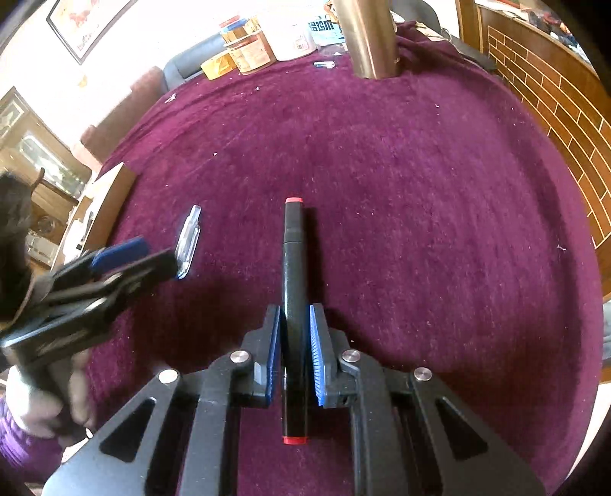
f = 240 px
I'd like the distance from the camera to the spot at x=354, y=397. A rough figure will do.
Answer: Approximately 6 centimeters.
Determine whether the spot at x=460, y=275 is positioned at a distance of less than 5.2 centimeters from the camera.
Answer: No
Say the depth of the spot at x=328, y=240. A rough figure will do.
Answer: 14 centimeters or so.
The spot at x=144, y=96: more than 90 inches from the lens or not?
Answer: No
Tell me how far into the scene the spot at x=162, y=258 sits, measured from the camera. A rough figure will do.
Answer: That's 13 centimeters.
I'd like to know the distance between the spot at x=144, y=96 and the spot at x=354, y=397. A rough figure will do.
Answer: Roughly 194 centimeters in a straight line.
